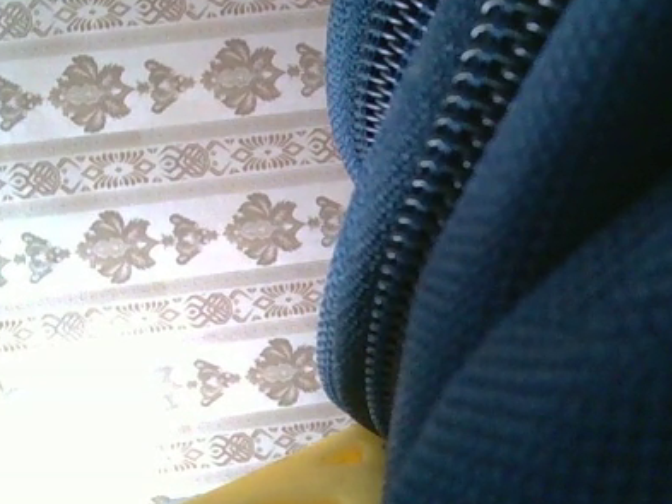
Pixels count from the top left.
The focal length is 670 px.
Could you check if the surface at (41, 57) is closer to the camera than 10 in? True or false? False.
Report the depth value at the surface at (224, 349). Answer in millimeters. 660 mm.
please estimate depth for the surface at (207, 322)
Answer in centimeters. 65.5 cm.
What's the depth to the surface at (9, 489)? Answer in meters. 0.694 m.
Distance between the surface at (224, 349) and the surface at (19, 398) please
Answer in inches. 7.7 in.
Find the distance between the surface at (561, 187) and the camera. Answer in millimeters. 60 mm.
